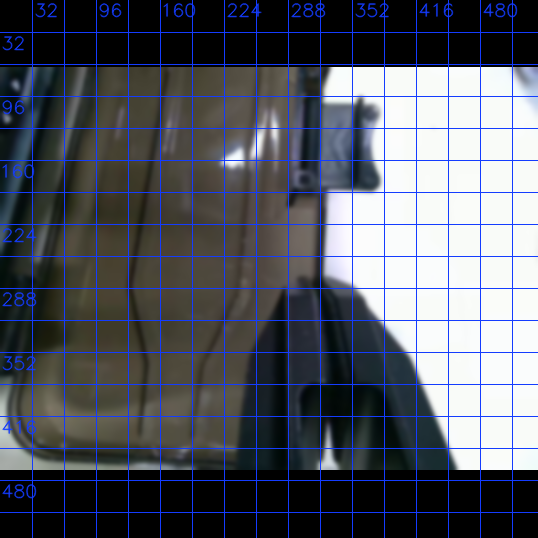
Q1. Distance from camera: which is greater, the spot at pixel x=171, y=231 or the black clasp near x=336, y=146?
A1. The spot at pixel x=171, y=231.

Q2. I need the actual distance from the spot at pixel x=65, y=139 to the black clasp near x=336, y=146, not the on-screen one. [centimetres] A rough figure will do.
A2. 10 centimeters.

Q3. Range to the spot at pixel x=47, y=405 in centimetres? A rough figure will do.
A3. 11 centimeters.

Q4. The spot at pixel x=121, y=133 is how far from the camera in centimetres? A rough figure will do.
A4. 13 centimeters.

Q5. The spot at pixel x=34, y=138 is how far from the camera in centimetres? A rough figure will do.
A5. 12 centimeters.

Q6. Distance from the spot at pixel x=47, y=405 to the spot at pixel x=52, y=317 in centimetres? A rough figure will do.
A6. 3 centimeters.

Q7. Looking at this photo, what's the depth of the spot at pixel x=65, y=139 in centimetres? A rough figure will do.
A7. 12 centimeters.

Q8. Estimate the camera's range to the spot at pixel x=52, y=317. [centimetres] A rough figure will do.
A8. 11 centimeters.

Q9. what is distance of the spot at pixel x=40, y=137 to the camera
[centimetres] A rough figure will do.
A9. 12 centimeters.

